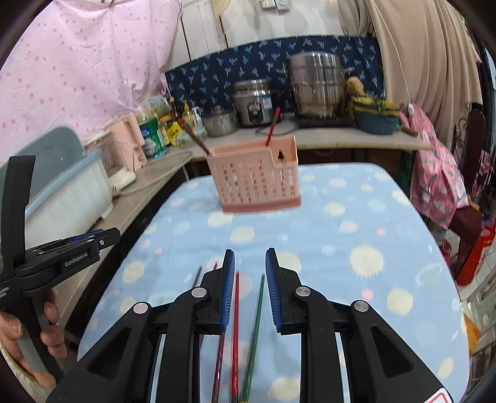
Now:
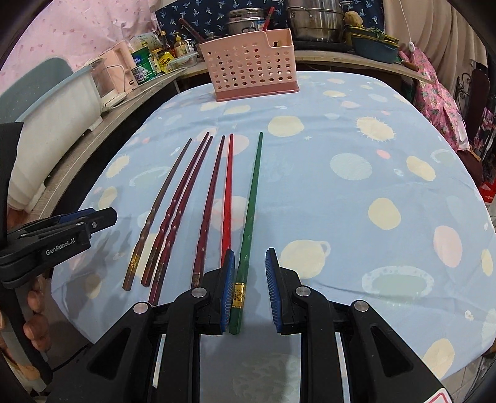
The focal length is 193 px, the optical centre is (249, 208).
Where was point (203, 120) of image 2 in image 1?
[211, 243]
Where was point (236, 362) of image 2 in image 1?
out of view
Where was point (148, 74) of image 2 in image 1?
[157, 148]
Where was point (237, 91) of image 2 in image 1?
[243, 206]
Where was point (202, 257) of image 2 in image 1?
[218, 383]
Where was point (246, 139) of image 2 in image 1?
[250, 280]
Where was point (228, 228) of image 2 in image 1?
[236, 366]
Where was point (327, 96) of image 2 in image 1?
[327, 215]
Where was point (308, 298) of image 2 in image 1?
on the gripper
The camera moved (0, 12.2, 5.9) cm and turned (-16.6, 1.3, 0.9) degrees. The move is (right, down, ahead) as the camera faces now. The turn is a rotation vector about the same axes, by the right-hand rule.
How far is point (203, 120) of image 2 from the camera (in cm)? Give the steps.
Match in image 1: (211, 243)
Lens distortion: too large to triangulate
Depth ≈ 32.4 cm
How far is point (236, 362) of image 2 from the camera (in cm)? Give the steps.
Match in image 1: out of view, so can't triangulate
Depth ≈ 10.1 cm
